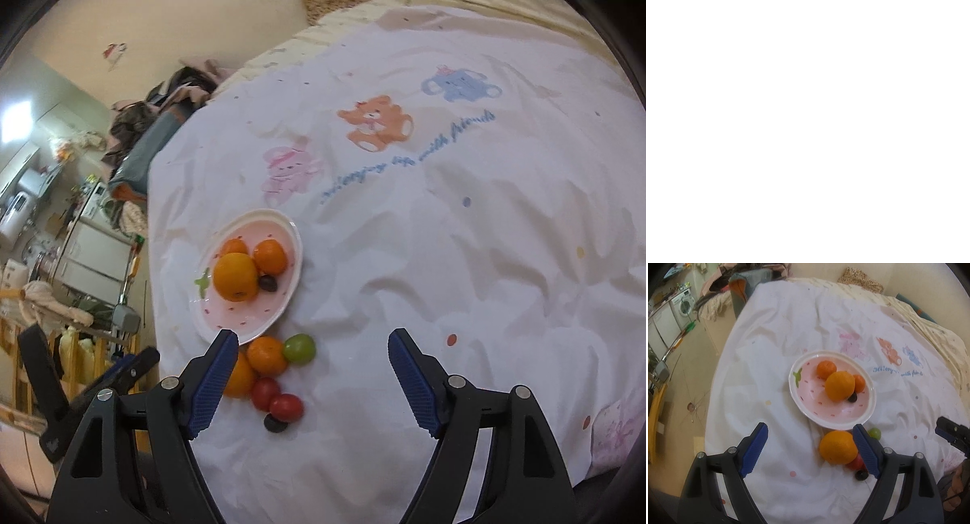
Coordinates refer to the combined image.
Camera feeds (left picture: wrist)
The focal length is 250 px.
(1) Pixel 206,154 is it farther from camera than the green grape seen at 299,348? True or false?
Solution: true
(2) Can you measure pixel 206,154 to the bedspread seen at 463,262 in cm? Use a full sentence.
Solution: Taking depth into account, pixel 206,154 and the bedspread seen at 463,262 are 61.0 cm apart.
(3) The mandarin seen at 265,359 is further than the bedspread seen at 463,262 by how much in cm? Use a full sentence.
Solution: Measured from the camera, the mandarin seen at 265,359 sits behind the bedspread seen at 463,262 by 4.2 cm.
